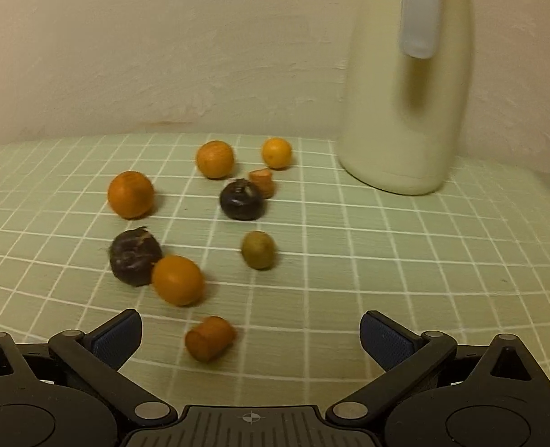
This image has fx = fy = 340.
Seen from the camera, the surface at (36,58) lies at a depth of 35.4 centimeters.
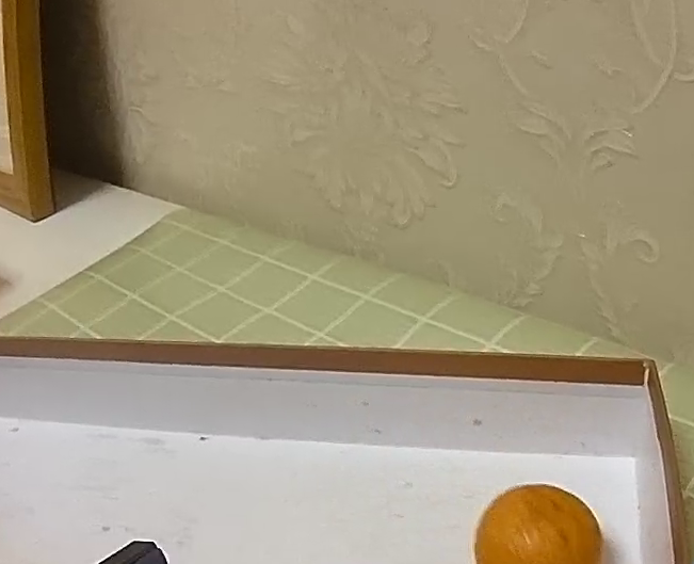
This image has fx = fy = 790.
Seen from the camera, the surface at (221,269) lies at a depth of 43.9 centimeters.
